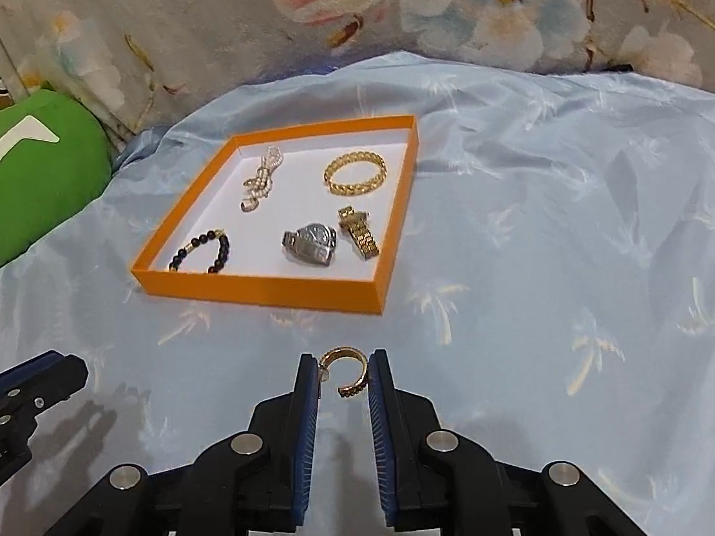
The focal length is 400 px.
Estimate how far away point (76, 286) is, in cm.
34.2
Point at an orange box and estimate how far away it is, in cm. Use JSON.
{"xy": [251, 287], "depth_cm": 25.7}
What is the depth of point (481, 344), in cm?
21.0
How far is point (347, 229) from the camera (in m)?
0.30
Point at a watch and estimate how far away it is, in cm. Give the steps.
Pixel: (319, 242)
Endpoints: (304, 262), (314, 222)
Size in pixels = √((314 - 304)² + (262 - 222)²) = 41 px
Actual size ≈ 3.1 cm
Depth = focal length · actual size / size in pixels = 400 · 3.1 / 41 = 30.2 cm
